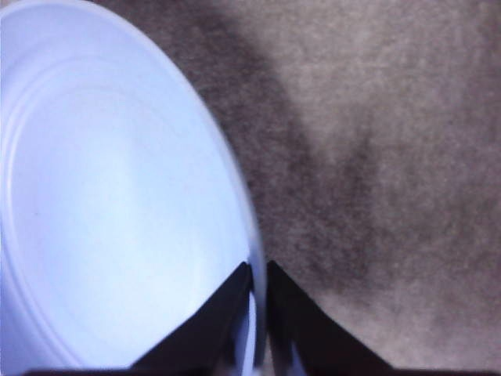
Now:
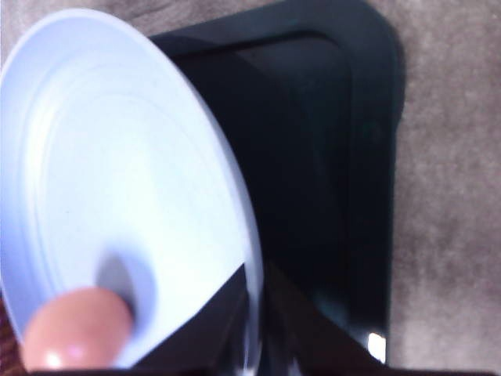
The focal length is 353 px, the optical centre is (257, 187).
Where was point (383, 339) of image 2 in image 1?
out of view
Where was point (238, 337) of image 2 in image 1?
on the gripper
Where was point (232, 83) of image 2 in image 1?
out of view
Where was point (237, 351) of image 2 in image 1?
on the gripper
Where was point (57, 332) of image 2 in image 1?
out of view
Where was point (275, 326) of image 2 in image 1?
on the gripper
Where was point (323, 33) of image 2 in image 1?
out of view
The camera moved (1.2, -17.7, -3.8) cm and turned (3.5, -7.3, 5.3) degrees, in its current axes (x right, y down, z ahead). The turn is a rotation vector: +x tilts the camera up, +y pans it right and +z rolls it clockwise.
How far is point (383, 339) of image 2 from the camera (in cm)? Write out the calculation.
Same point in image 1: out of view, so can't triangulate
Depth by eye ≈ 10.9 cm
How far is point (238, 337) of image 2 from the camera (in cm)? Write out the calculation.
Same point in image 1: it moves with the camera, so can't triangulate
Depth by eye ≈ 8.3 cm
